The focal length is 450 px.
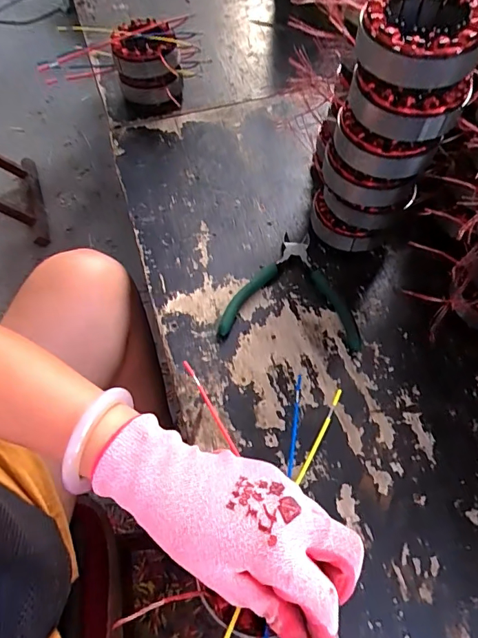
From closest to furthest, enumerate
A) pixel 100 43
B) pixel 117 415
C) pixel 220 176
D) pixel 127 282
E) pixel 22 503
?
pixel 117 415, pixel 22 503, pixel 127 282, pixel 220 176, pixel 100 43

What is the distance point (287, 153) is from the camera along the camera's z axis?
0.575m

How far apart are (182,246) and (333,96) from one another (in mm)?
243

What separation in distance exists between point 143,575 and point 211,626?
0.478 feet

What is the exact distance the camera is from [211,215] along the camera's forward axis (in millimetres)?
525

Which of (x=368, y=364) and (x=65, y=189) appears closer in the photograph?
(x=368, y=364)

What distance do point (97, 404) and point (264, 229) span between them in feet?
0.985

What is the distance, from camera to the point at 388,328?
444mm

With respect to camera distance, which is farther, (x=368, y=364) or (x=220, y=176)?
(x=220, y=176)

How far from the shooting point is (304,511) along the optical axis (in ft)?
0.817

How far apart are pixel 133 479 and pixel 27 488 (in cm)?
23.3

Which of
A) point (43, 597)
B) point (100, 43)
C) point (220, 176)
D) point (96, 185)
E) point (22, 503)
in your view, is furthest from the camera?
point (96, 185)

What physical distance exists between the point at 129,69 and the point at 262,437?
52.3cm

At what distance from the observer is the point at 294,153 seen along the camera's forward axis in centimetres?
57.7

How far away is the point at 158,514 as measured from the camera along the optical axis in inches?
9.73

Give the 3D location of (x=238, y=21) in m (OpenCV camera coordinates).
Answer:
(-0.001, -0.507, 0.766)

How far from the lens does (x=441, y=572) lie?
328 millimetres

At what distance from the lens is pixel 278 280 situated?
0.469m

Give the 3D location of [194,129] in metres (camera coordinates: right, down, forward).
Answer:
(-0.061, -0.260, 0.614)

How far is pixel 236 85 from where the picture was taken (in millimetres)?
659

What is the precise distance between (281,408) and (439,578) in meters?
0.169

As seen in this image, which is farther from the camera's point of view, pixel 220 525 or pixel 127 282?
pixel 127 282

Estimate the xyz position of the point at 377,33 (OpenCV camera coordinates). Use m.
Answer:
(0.095, -0.196, 0.308)
